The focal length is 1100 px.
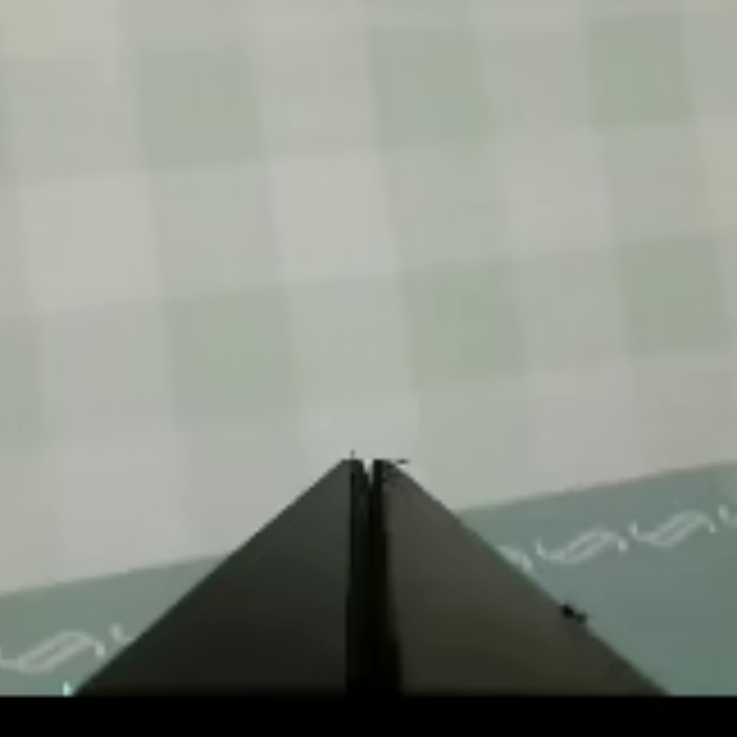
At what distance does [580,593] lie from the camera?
0.370 m

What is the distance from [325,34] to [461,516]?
16.7 centimetres

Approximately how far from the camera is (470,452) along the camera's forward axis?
1.197 ft

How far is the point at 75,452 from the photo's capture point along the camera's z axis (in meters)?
0.336

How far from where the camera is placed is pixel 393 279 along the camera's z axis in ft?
1.189

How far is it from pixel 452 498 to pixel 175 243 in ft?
0.402

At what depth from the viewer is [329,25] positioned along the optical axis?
361 millimetres

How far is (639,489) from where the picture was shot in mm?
377

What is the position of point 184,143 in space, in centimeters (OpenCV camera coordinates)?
(-5.9, -7.2, 34.9)

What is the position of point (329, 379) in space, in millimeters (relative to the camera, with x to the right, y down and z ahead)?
(-13, 4, 356)

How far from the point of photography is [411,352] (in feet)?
1.189

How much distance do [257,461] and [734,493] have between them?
169mm

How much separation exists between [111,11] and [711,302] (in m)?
0.228

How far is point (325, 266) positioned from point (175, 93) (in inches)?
2.89

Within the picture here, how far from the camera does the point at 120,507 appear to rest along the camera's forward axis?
1.110ft

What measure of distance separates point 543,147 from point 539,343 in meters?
0.068

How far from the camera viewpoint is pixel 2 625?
329mm

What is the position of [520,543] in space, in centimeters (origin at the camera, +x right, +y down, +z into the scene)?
(5.1, 5.8, 36.6)
